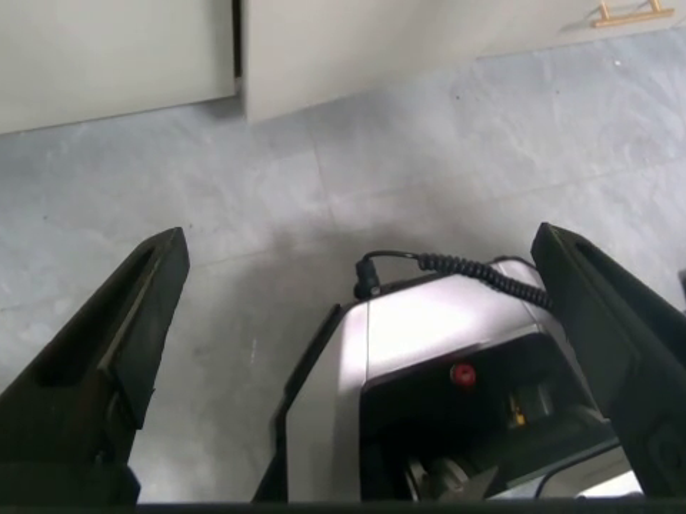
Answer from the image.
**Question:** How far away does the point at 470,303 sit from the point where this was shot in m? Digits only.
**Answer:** 0.581

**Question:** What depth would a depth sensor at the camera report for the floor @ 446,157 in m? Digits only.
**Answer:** 0.850

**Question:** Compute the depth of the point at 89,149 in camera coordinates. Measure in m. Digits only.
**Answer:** 0.708

